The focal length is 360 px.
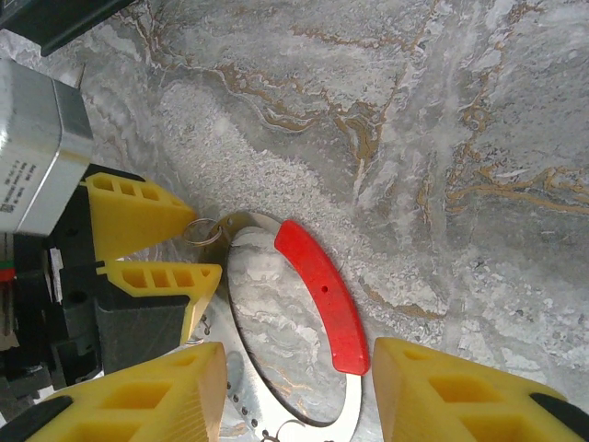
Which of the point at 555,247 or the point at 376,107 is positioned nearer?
the point at 555,247

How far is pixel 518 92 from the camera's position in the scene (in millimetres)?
144

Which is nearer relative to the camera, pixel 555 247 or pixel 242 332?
pixel 555 247

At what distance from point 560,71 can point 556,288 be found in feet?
0.274

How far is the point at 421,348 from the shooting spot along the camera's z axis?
0.272 feet

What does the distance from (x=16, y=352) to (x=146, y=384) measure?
100 millimetres

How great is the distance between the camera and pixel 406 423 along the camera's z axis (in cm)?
6.8

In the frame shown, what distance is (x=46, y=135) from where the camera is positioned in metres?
0.105

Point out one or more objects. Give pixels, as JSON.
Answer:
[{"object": "keyring", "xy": [221, 234]}]

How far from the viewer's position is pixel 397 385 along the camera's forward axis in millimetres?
73

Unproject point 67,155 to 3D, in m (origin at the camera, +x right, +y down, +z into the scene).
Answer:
(-0.072, -0.021, 0.112)

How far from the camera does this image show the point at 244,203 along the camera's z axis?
0.685 ft

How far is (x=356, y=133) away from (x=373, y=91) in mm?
22

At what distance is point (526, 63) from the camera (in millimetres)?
144

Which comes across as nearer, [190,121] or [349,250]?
[349,250]

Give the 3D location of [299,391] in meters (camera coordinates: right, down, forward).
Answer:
(0.002, 0.085, 0.179)

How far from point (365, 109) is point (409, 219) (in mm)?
59

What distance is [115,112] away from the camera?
0.282 meters
